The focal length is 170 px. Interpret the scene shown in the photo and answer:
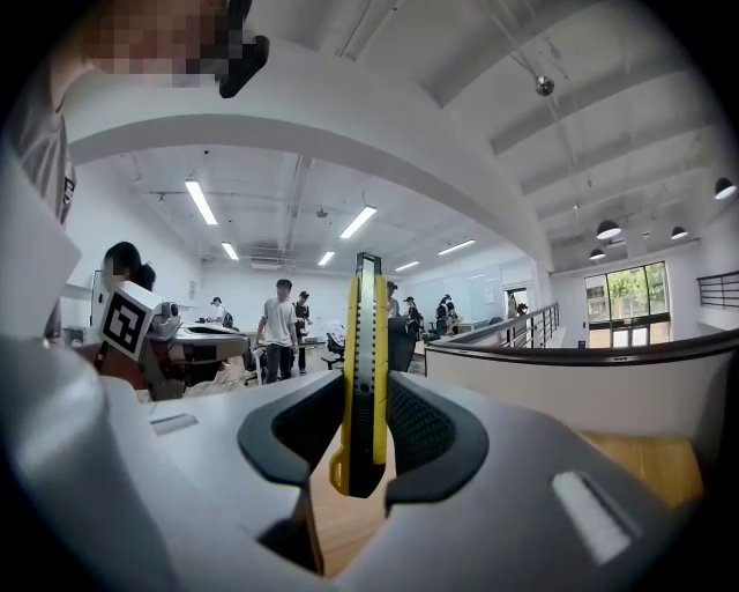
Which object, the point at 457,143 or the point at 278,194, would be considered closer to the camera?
the point at 457,143

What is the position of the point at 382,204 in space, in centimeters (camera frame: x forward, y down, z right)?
(382.9, -205.3, 31.2)

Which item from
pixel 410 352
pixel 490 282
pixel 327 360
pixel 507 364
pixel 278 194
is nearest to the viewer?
pixel 507 364

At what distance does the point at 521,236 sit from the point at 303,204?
401.9 cm

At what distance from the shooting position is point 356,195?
3441 mm

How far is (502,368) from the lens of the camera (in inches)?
23.63

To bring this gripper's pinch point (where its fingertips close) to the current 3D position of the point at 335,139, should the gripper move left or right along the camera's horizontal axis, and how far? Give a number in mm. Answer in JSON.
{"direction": "left", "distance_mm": 184}

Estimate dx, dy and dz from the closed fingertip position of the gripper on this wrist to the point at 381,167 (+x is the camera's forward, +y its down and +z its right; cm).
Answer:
(92.1, -89.2, 8.9)

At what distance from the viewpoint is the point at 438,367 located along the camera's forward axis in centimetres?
90.4

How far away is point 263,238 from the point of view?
4576mm

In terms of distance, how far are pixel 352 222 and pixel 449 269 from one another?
4240mm

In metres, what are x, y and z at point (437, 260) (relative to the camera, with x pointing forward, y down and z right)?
(6.189, -1.151, 2.512)

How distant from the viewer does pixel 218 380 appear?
2546 millimetres

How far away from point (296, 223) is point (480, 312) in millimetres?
5904

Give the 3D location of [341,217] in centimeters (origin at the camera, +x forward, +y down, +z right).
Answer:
(422.2, -188.0, -72.1)

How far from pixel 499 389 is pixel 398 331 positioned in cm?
104.0

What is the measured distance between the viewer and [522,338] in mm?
2111

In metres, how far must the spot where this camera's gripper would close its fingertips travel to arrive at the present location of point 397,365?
1.531

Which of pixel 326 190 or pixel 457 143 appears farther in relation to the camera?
pixel 326 190

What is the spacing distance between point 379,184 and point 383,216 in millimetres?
1249

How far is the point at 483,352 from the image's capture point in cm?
73.7

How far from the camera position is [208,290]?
15.346ft

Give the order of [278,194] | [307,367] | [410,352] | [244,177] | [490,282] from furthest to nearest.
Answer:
[490,282], [307,367], [278,194], [244,177], [410,352]

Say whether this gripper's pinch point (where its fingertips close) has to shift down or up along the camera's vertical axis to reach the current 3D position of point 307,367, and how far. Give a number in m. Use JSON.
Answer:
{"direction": "down", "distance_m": 1.776}

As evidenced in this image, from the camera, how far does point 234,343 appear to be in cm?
19.8

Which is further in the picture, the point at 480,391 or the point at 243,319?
the point at 243,319

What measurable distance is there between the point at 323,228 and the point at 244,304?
12.347 ft
